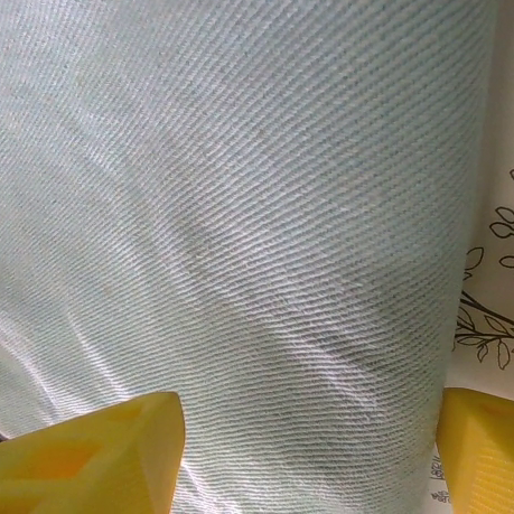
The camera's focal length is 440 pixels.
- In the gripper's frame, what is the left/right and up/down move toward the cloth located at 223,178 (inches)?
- 0.7 inches to the left / 1.8 inches up
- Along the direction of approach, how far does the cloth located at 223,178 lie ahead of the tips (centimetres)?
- 1.8 centimetres
